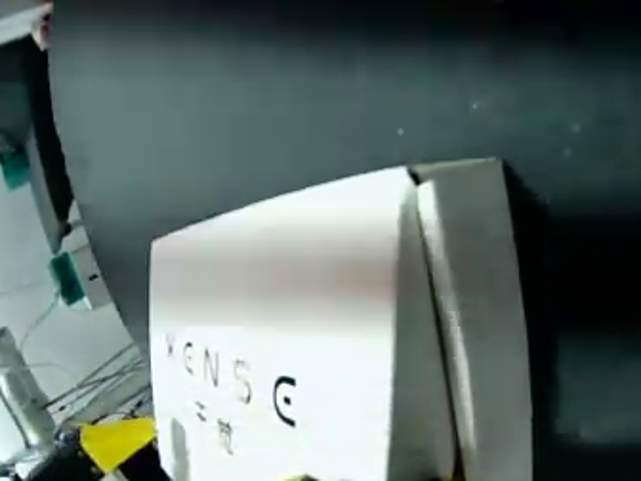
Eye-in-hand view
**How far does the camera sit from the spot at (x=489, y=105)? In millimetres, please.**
The camera is 103 millimetres from the spot at (x=489, y=105).

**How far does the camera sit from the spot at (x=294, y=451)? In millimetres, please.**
The camera is 113 millimetres from the spot at (x=294, y=451).

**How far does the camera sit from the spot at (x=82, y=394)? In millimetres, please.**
The camera is 1706 millimetres from the spot at (x=82, y=394).

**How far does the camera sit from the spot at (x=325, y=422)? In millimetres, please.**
The camera is 102 millimetres from the spot at (x=325, y=422).

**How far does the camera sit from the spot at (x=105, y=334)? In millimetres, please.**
The camera is 2632 millimetres from the spot at (x=105, y=334).

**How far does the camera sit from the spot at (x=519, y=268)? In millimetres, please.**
The camera is 112 millimetres from the spot at (x=519, y=268).

